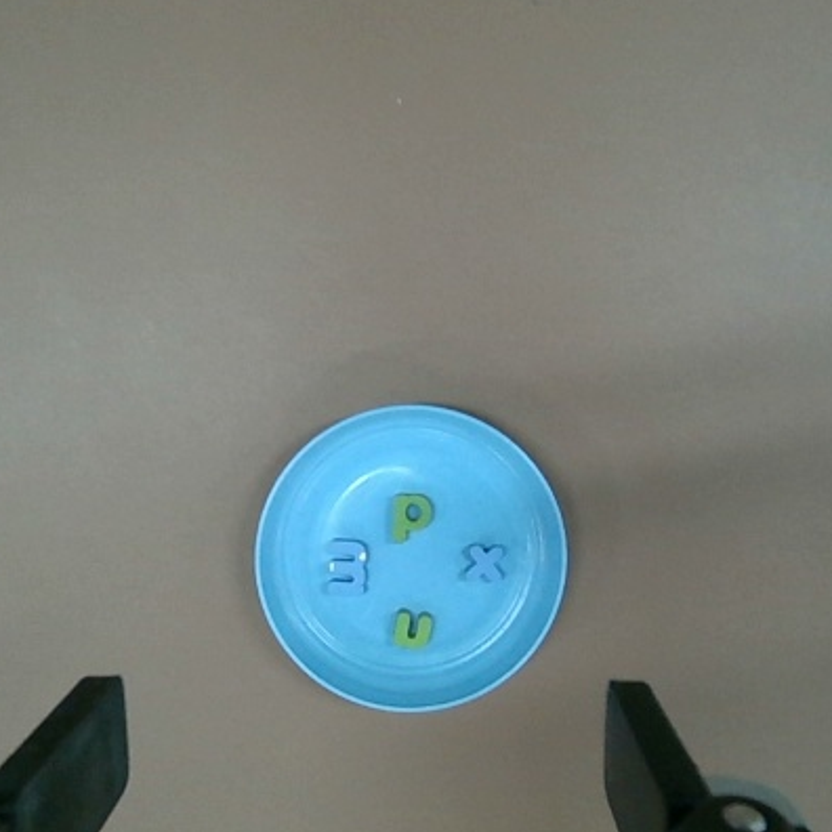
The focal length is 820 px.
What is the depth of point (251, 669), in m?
0.551
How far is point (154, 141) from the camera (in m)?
0.529
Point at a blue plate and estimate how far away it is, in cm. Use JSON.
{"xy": [412, 551], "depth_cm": 54.4}
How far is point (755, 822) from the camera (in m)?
0.103
